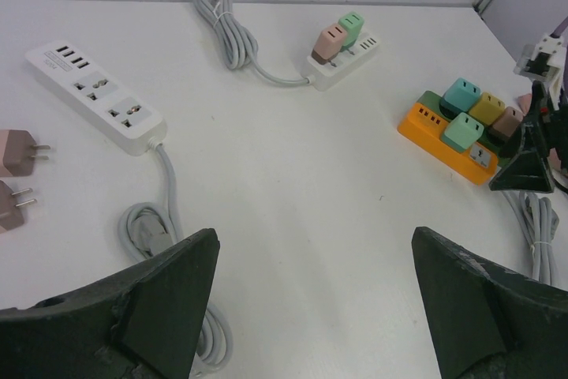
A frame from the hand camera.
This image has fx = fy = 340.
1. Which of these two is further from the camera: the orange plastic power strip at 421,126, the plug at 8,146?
The orange plastic power strip.
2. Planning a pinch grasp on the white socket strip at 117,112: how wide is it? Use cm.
Approx. 5.4 centimeters.
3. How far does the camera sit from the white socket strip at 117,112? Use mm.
Approx. 366 millimeters.
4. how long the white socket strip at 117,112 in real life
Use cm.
Approx. 16.8 centimeters.
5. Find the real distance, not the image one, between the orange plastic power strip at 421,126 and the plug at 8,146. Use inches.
Approx. 19.1 inches.
